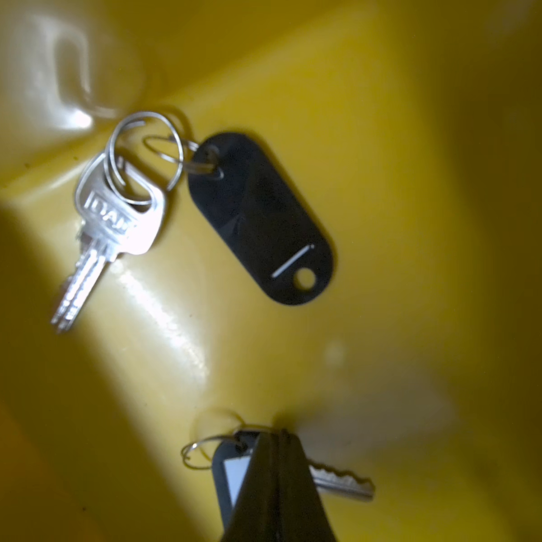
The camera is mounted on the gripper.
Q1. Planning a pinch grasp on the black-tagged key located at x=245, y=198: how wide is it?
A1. 2.3 cm

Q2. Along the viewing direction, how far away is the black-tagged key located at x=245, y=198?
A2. 8.2 cm

